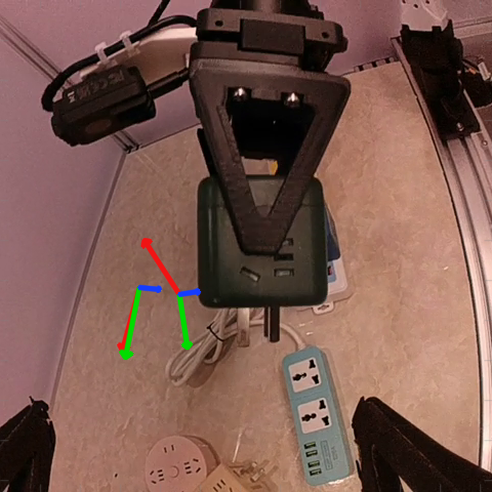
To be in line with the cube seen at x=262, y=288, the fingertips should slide 1 inch to the right.
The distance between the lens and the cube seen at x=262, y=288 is 6 inches.
